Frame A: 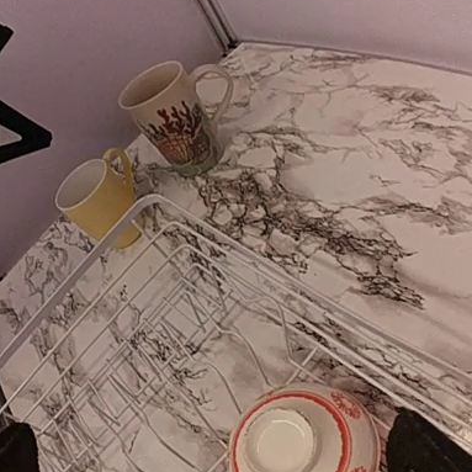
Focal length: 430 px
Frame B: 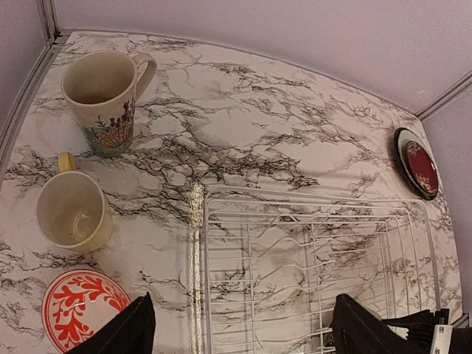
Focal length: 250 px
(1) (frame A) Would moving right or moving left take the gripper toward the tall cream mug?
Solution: left
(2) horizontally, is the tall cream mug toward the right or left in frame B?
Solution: left
